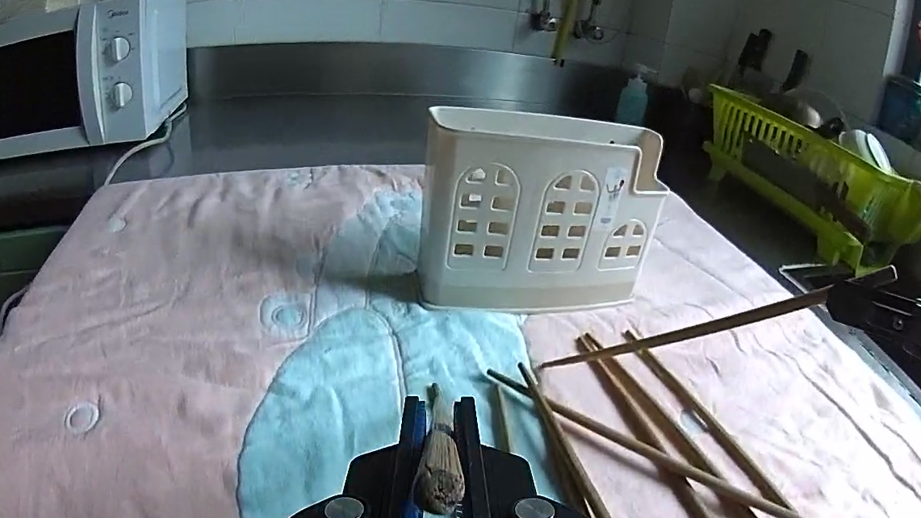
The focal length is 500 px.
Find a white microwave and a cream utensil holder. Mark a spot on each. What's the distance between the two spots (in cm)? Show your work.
White microwave: pixel (59, 88), depth ≈ 57.9 cm
Cream utensil holder: pixel (543, 217), depth ≈ 35.1 cm
Difference across the image ≈ 74.2 cm
Depth difference = 57.9 − 35.1 = 22.8 cm
Total distance = √(difference across the image² + depth difference²) = √(74.2² + 22.8²) = 77.6 cm
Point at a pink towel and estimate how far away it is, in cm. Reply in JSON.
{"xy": [156, 330], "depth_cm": 32.3}
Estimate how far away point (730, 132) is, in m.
0.797
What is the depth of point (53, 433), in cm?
22.9
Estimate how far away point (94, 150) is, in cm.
66.0
